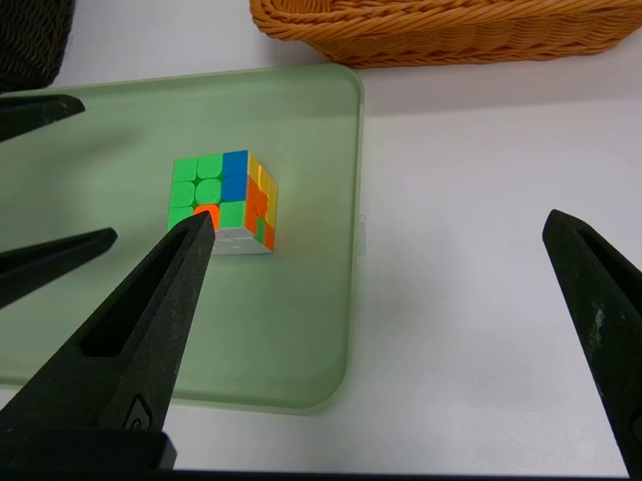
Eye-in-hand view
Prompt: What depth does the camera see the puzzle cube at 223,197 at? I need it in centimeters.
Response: 28.7 centimeters

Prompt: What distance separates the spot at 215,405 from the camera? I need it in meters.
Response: 0.302 meters

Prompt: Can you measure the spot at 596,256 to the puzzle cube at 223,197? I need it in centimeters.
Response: 23.4 centimeters

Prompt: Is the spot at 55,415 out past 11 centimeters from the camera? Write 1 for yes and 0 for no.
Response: 0

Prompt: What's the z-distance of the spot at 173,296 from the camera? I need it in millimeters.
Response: 93 millimeters

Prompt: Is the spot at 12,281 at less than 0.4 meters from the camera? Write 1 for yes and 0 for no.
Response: 1

